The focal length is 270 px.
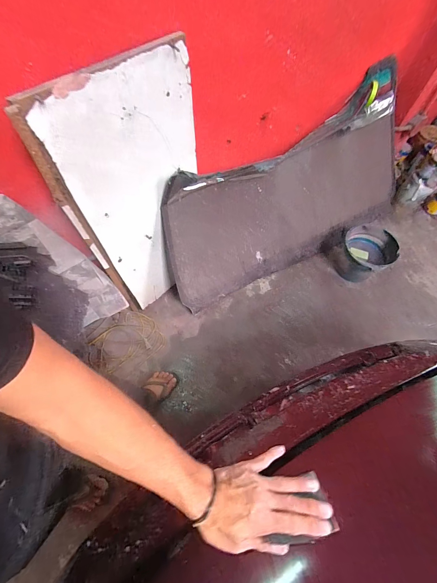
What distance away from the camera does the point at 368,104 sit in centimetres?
97.2

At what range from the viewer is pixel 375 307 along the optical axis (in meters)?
1.364

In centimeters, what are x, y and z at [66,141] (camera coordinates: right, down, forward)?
(-34.9, -34.4, 61.3)

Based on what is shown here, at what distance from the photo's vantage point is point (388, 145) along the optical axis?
45.70 inches

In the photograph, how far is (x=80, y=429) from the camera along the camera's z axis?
284 millimetres

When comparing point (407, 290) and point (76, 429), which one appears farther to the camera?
point (407, 290)

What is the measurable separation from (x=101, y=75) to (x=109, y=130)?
12.1cm

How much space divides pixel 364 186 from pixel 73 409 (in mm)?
1457

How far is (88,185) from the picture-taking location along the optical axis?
72.3 centimetres

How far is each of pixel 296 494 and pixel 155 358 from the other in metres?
0.993

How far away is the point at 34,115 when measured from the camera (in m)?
0.533

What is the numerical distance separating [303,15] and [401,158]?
3.245 ft

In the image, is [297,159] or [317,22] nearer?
[317,22]

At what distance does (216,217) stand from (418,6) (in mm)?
887

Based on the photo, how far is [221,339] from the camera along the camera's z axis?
4.458ft

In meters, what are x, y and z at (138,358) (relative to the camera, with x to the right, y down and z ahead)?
(-0.391, 0.323, 1.296)

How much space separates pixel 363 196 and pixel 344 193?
95 millimetres

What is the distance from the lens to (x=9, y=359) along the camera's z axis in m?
0.212

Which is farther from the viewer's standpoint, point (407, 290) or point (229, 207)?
point (407, 290)

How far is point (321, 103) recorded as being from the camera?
3.271ft

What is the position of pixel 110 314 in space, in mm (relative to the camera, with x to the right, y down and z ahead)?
(-484, 100, 1191)

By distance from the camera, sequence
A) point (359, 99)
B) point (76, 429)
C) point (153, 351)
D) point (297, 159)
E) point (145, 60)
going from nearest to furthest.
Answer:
point (76, 429)
point (145, 60)
point (359, 99)
point (297, 159)
point (153, 351)

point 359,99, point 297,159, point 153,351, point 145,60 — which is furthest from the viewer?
point 153,351
